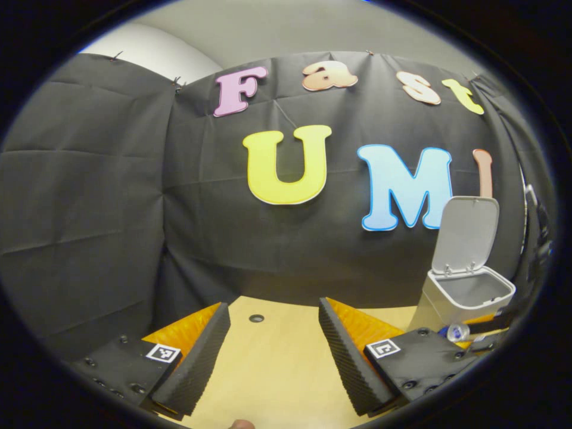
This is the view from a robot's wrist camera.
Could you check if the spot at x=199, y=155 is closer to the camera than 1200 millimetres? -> Yep
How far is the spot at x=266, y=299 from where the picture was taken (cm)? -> 75.0 centimetres
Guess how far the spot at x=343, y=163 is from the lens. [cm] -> 61.7 centimetres
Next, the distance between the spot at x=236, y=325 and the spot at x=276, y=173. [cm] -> 64.5 centimetres
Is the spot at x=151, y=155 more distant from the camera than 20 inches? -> Yep
